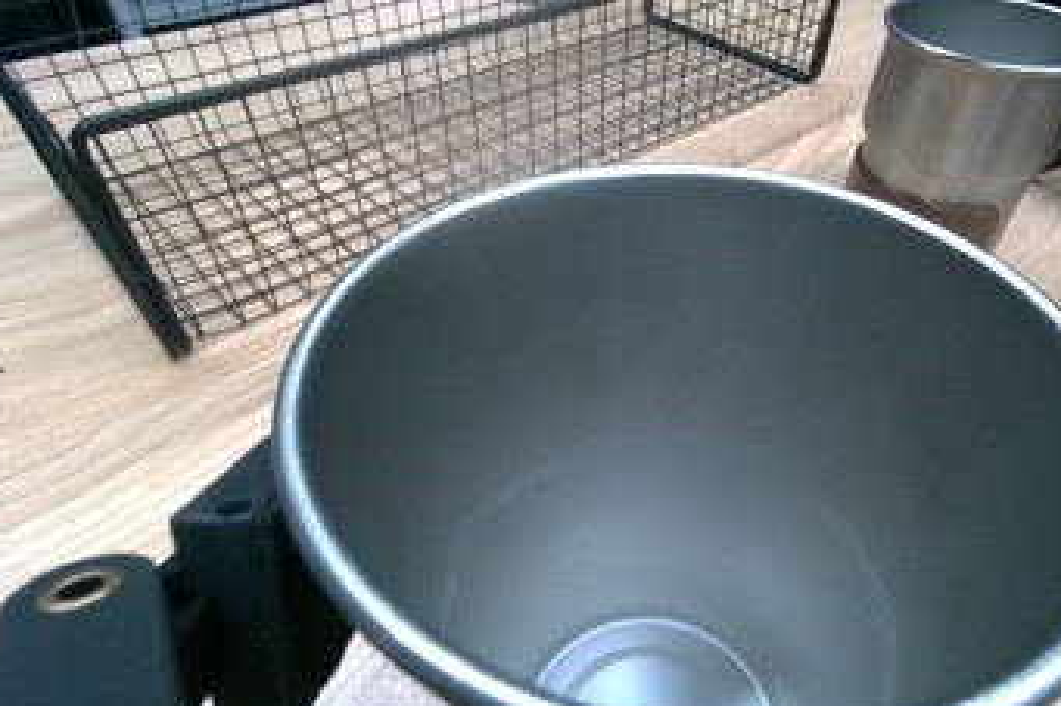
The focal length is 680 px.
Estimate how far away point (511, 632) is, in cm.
12.3
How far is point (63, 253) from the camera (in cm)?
26.6
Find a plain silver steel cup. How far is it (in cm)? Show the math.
Position in the image: (947, 116)
Endpoints: (887, 41), (1057, 145)
Span in pixels = sqrt((1057 - 887)^2 + (145 - 41)^2) = 199 px
Real span ≈ 6.9 cm
Depth = focal length * real span / span in pixels = 680 * 6.9 / 199 = 23.6 cm
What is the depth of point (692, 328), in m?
0.12
